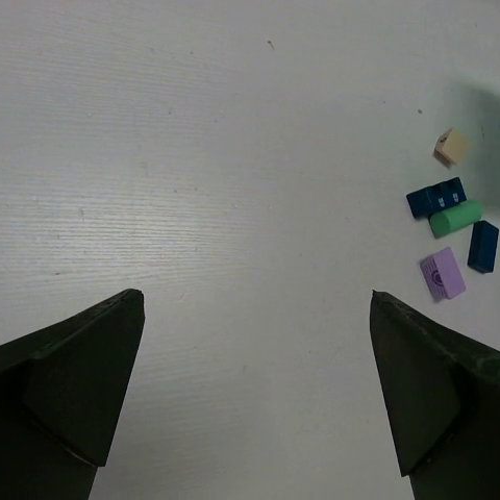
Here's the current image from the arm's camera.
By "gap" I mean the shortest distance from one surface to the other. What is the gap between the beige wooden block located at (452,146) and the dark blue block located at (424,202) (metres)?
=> 0.030 meters
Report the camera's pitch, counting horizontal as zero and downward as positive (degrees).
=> 66°
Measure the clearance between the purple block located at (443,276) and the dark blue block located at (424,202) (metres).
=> 0.040 meters
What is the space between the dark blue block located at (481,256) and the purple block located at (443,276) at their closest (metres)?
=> 0.046 meters
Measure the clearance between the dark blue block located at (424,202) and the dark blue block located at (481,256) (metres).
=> 0.052 meters
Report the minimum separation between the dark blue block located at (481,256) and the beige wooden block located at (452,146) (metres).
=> 0.078 meters
